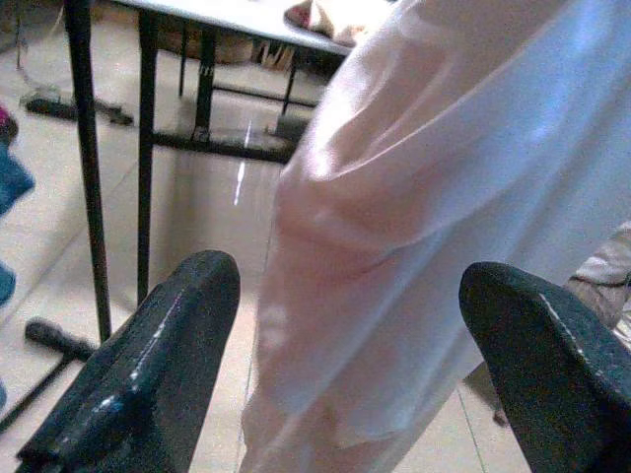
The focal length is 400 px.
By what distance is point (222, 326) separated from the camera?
9.1cm

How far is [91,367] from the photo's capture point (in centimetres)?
6.1

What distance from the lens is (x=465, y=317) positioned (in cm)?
10.2

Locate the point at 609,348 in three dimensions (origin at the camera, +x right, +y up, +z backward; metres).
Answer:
(0.046, -0.017, -0.063)

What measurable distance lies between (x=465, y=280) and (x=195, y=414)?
70mm

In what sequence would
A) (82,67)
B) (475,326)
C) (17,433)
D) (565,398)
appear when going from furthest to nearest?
(17,433)
(82,67)
(475,326)
(565,398)

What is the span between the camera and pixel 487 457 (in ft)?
2.933

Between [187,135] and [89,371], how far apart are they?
0.785 metres

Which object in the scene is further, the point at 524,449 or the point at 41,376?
the point at 41,376

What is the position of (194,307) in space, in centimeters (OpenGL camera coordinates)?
(-2.2, -1.2, -7.2)

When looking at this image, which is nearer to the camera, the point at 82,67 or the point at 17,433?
the point at 82,67

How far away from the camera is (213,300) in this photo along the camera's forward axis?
0.272ft

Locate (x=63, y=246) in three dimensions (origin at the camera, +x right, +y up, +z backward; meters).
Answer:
(-0.636, -0.019, -0.992)

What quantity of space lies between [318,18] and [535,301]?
733mm

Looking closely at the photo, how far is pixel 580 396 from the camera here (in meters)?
0.061

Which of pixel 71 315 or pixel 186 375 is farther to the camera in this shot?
pixel 71 315

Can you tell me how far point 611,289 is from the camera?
2.710ft

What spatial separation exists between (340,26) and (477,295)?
2.229 ft

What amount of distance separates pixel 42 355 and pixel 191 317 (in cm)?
93.5

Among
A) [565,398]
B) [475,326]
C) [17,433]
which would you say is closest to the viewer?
[565,398]

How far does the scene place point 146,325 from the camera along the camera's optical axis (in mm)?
65

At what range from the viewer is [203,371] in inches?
3.04

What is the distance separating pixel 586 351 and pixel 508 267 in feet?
0.104
